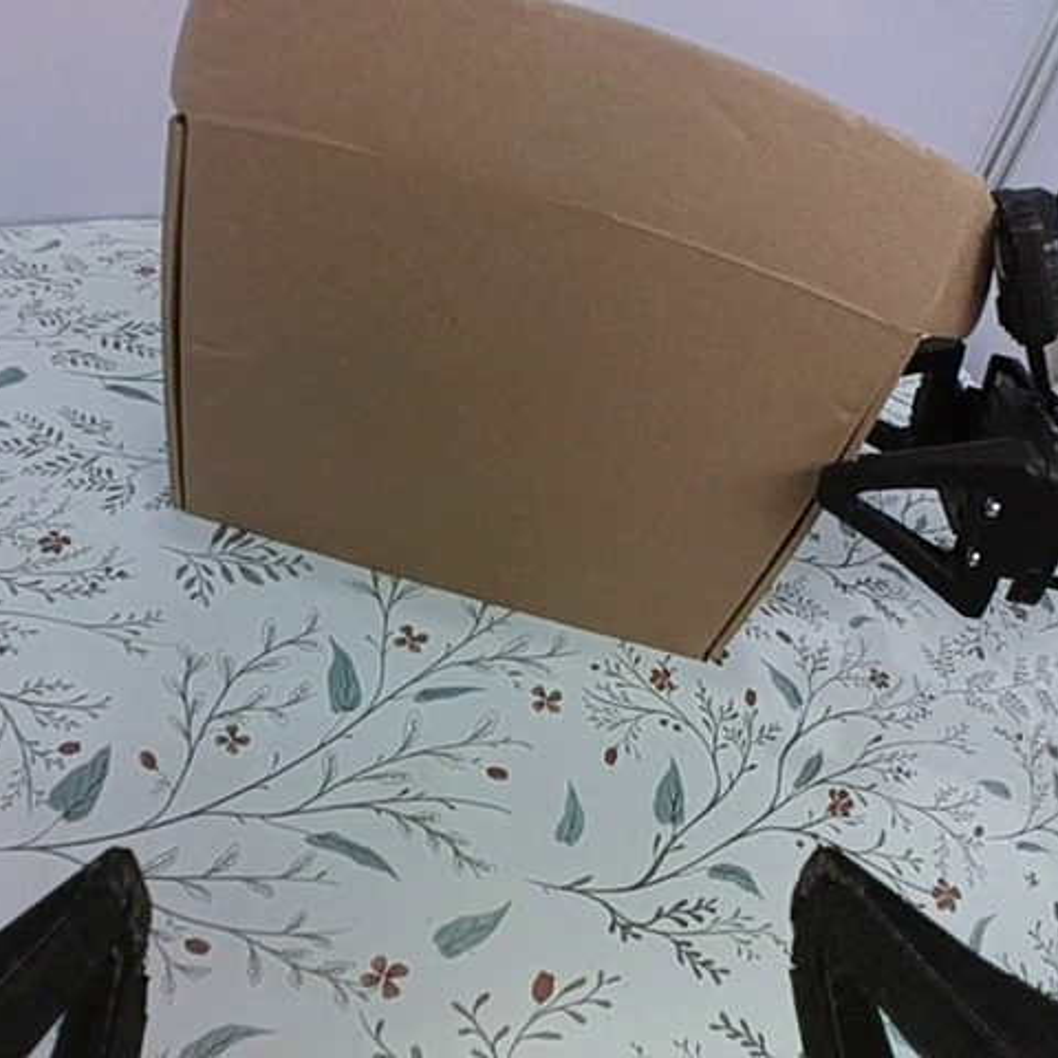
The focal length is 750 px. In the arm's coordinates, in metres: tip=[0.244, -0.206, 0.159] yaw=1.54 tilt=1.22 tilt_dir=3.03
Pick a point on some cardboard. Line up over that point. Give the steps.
Cardboard: at (543, 292)
Going straight down, the gripper lands at: (354, 1019)
Offset right in the image ≈ 0.023 m
Offset up in the image ≈ 0.187 m
Image right, in the arm's axes = (cos(yaw), sin(yaw)) = (cos(1.54), sin(1.54)) = (0.031, 1.000)
Image up, in the arm's axes = (-sin(yaw), cos(yaw)) = (-1.000, 0.031)
Move = offset right × image right + offset up × image up = 0.023 × (0.031, 1.000) + 0.187 × (-1.000, 0.031) = (-0.186, 0.029) m
Target = tip + move = (0.244, -0.206) + (-0.186, 0.029) = (0.058, -0.177) m
Length of the move = √((-0.186)² + 0.029²) = 0.188 m
Lined up before moving (within 0.02 m)? 0.188 ≥ 0.02, so no
